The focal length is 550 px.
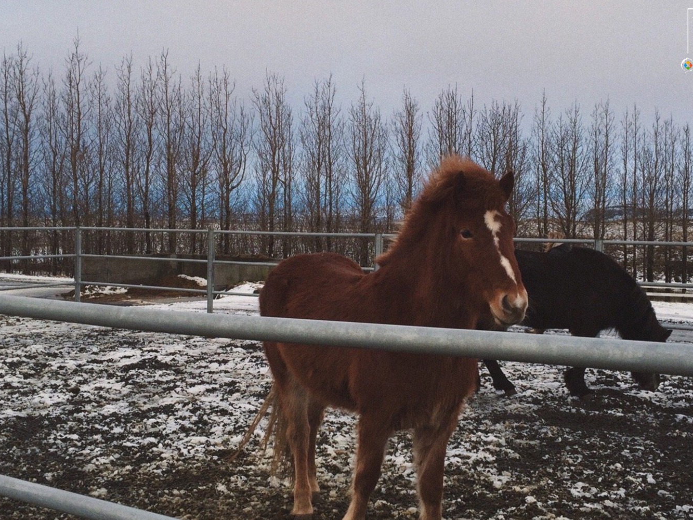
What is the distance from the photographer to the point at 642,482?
3192 mm

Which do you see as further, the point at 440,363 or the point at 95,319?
the point at 440,363

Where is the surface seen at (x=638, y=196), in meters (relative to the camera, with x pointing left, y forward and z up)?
(-10.22, 19.37, 2.23)

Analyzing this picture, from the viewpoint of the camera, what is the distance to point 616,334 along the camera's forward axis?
589 centimetres

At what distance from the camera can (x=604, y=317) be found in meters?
5.36

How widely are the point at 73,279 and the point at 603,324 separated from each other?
15.9m

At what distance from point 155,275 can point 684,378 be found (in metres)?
13.2

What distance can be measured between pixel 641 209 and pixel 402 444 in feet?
61.6

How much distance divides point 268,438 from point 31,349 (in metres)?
4.37

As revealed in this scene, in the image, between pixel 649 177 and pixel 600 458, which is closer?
pixel 600 458

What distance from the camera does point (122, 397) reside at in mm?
4608

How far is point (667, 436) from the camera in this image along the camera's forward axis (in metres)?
4.02

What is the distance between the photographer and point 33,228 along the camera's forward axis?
8466mm

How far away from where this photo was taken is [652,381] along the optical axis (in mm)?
5024

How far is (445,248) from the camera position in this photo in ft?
7.83

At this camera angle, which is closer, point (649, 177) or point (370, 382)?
point (370, 382)

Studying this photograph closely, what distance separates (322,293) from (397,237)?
50 centimetres

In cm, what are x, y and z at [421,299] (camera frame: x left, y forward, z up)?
(-33, 240, -17)

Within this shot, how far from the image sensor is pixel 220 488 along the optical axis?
119 inches

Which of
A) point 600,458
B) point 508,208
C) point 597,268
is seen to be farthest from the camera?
point 508,208

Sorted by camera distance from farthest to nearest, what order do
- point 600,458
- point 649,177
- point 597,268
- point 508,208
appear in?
point 649,177 → point 508,208 → point 597,268 → point 600,458

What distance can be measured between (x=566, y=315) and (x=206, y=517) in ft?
12.7

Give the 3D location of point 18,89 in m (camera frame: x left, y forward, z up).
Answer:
(12.55, 21.02, 6.52)
